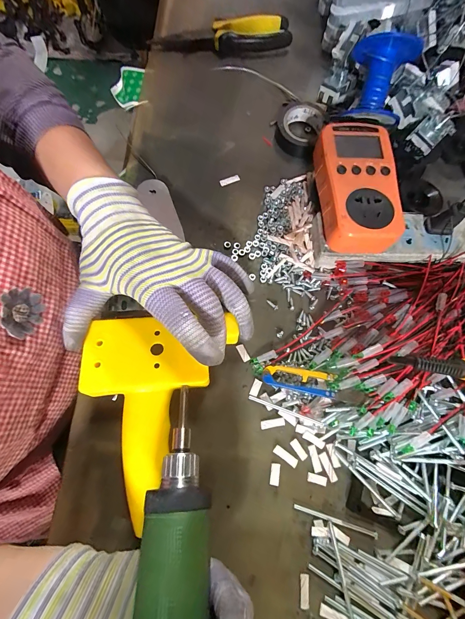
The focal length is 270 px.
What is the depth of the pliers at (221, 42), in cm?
36.6
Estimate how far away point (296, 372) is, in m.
0.246
